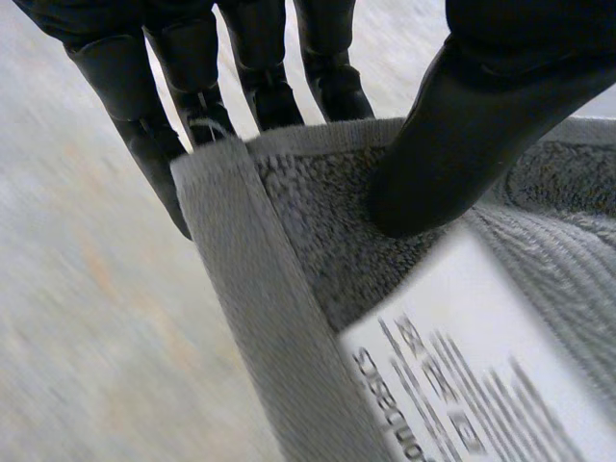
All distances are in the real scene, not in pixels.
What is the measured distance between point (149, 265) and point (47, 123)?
0.920 feet

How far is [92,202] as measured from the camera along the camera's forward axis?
1.773ft

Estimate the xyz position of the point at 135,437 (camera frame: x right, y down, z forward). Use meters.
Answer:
(-0.205, 0.240, 0.442)

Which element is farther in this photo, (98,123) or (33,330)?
(98,123)

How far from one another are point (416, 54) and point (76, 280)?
0.752 meters

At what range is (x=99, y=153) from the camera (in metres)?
0.571

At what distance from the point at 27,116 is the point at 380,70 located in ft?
2.046

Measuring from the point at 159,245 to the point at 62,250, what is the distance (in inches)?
4.91

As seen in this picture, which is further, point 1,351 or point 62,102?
point 62,102

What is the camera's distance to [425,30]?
0.818 meters

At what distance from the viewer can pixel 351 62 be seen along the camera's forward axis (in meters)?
0.762

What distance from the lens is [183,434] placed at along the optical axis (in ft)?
1.482

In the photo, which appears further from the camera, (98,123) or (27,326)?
(98,123)

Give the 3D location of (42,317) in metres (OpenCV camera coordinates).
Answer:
(-0.337, 0.105, 0.474)

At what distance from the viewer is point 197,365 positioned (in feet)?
1.592

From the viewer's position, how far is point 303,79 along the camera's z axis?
71.8 cm

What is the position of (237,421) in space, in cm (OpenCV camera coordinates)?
(-8.9, 23.3, 46.7)

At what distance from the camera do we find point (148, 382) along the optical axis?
1.533 feet

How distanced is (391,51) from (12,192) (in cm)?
71.7

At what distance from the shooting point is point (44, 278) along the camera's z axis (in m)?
0.491

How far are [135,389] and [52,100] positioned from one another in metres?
0.463
